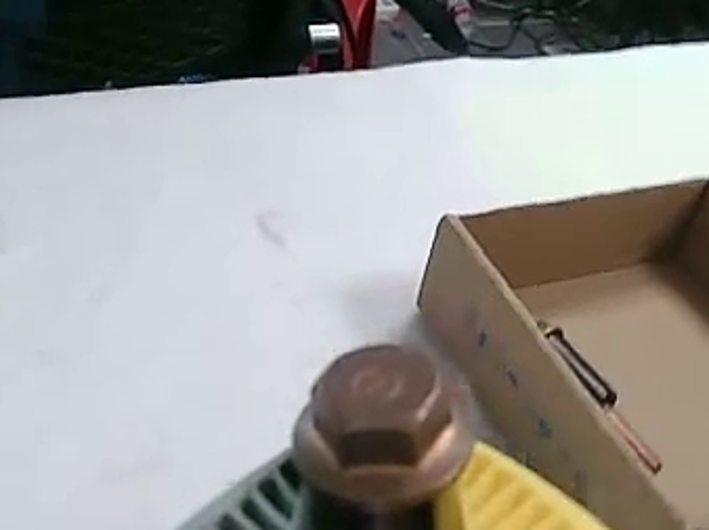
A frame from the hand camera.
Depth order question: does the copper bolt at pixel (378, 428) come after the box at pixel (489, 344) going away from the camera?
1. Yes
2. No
2
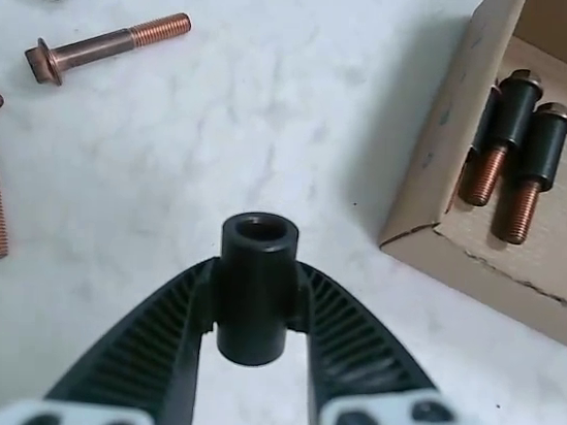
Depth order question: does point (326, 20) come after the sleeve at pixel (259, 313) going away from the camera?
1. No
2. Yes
2
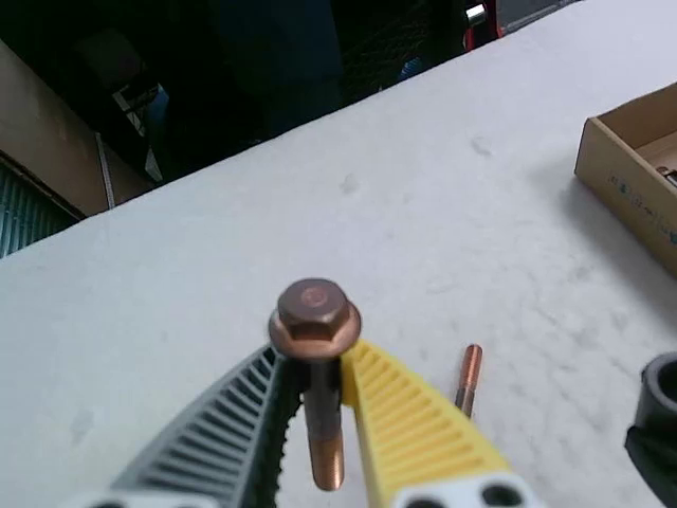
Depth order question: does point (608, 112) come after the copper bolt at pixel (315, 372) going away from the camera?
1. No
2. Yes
2
